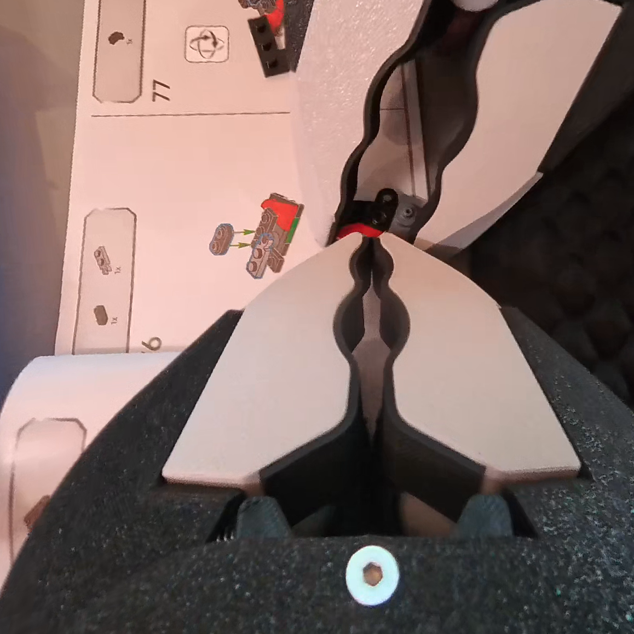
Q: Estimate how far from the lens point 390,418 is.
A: 7.4cm
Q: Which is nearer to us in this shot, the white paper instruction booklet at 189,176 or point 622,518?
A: point 622,518
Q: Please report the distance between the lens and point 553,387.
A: 7.4cm
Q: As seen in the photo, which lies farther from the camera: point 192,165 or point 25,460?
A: point 192,165
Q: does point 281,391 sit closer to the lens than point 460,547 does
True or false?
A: false
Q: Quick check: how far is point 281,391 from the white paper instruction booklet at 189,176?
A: 11.2cm
